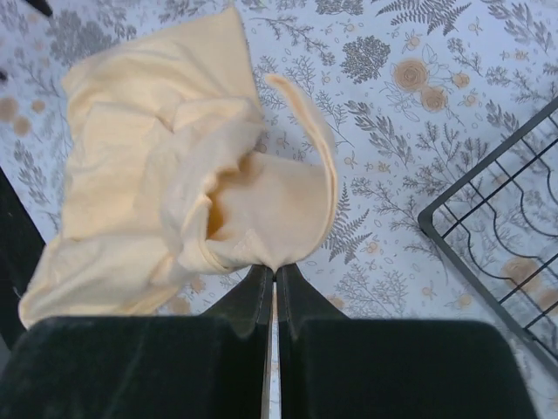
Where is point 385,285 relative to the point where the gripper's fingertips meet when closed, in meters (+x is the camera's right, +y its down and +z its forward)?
(0.126, 0.065, 0.251)

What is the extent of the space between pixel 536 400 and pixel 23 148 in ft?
2.389

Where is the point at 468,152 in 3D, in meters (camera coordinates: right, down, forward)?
(0.220, -0.071, 0.395)

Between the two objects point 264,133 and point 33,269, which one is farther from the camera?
point 33,269

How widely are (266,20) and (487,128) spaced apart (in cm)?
30.7

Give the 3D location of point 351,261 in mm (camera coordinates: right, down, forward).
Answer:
(86, 57, 409)

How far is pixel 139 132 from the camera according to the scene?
1.418 feet

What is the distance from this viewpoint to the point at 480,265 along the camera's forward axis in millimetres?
384

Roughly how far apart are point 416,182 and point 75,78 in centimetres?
47.9

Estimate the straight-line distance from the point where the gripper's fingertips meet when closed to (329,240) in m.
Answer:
0.274

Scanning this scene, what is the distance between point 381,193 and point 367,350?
395 millimetres

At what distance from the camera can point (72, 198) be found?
42.9cm

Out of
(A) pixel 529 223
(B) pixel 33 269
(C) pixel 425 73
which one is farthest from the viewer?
(B) pixel 33 269

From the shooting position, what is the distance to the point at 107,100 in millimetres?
459

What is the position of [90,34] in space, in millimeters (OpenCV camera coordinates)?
(-275, -260, 492)

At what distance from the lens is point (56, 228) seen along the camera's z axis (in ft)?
1.571

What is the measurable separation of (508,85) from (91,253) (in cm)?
53.6

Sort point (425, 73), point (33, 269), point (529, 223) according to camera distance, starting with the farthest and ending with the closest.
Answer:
point (33, 269), point (425, 73), point (529, 223)

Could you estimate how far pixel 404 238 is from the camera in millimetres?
400

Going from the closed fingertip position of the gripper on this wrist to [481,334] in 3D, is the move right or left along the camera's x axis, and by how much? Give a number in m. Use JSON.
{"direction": "right", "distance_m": 0.021}

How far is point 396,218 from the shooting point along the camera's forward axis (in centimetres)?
40.4

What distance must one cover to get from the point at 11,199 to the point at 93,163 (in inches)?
7.00

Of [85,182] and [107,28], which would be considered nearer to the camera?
[85,182]

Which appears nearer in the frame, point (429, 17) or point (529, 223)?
point (529, 223)

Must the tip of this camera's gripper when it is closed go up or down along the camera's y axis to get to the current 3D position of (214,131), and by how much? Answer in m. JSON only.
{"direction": "up", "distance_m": 0.112}

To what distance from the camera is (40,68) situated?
19.77 inches

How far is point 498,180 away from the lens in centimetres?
38.7
